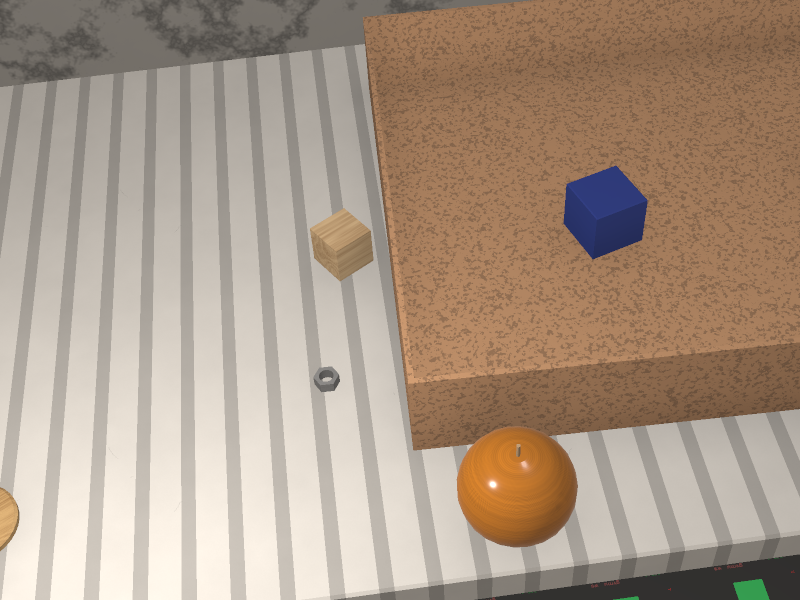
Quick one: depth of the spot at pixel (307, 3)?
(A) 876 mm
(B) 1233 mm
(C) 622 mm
B
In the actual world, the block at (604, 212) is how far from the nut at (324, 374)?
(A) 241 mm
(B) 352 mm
A
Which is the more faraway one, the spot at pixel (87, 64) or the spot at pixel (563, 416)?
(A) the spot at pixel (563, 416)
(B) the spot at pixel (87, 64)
B
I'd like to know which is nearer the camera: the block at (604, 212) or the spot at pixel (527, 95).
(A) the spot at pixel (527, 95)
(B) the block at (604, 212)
B
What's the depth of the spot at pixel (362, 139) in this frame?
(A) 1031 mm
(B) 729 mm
A
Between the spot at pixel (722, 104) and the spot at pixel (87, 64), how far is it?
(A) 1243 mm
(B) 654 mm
B
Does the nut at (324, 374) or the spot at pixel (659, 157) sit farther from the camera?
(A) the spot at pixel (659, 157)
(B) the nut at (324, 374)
A
